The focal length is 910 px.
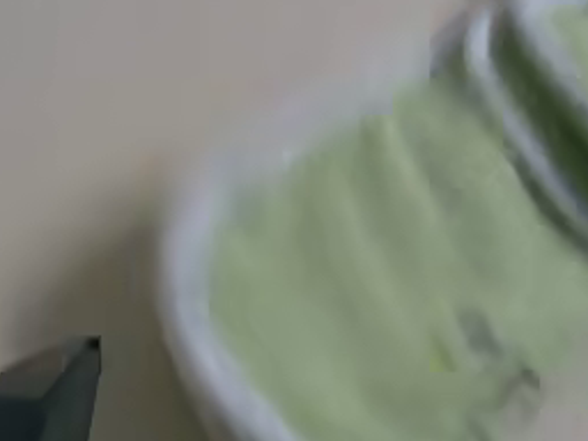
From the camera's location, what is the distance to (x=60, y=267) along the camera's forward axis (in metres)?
0.23

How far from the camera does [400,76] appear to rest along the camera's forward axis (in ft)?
1.05

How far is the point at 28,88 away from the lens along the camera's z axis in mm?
244

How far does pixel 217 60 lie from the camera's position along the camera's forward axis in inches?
11.11

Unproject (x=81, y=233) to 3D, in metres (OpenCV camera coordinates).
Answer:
(-0.054, 0.004, 0.233)

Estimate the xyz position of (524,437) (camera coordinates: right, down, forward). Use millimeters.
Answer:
(71, 66, 272)

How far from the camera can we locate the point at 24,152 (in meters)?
0.23

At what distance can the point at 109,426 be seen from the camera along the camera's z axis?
0.697 ft

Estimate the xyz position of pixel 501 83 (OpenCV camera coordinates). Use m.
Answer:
(0.076, -0.049, 0.341)

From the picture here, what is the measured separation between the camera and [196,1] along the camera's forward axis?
0.29m

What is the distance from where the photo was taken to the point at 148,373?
0.735 ft

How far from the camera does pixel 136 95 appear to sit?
0.856 feet

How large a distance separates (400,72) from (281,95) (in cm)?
5.3
